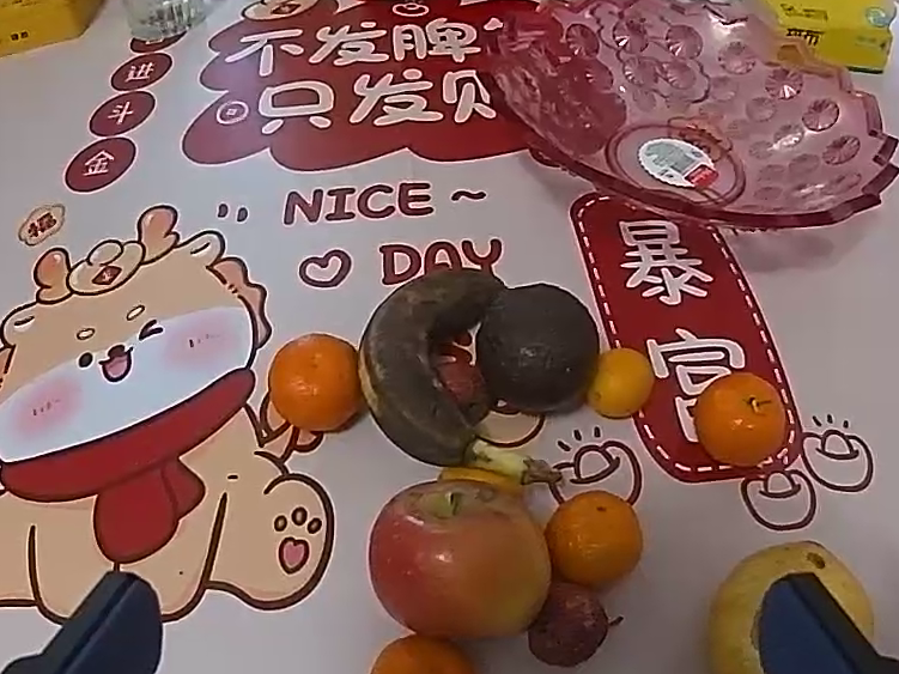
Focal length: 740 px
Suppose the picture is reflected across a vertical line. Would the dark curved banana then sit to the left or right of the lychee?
right
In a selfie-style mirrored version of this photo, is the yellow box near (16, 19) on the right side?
yes
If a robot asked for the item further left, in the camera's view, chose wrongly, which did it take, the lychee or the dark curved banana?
the lychee
